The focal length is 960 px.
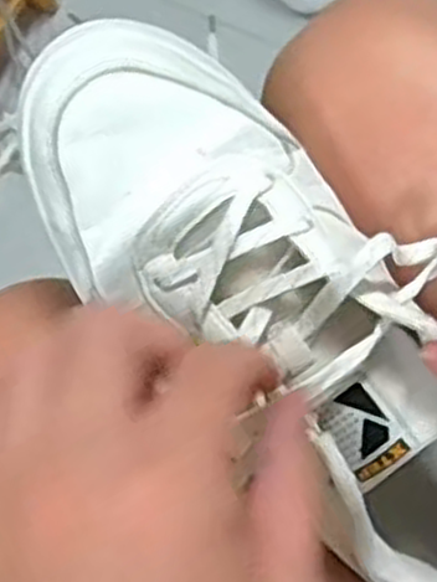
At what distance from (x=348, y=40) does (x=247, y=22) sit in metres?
0.530

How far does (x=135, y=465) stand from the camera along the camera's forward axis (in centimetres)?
24.2

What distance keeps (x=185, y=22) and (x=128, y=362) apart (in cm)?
70.4

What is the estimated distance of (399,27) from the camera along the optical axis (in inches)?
15.38

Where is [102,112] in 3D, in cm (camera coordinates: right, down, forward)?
(-4.0, -6.2, 34.1)

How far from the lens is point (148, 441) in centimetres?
24.9

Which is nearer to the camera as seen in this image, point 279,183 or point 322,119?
point 279,183

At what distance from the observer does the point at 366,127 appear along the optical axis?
38.8cm

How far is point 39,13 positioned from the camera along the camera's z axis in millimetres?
958

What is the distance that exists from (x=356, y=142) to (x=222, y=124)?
0.070 meters

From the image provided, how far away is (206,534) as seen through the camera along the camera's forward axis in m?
0.242

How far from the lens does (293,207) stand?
34.4 centimetres

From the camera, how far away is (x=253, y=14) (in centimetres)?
90.3

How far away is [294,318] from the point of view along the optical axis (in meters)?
0.351

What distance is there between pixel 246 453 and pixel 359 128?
0.561ft

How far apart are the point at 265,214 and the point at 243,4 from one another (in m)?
0.618

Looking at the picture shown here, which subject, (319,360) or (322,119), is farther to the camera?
(322,119)

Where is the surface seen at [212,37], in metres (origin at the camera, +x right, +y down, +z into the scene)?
(-0.005, -0.236, 0.897)

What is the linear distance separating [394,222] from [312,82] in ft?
0.228

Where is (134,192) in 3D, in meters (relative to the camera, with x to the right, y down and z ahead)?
(-0.030, -0.035, 0.351)
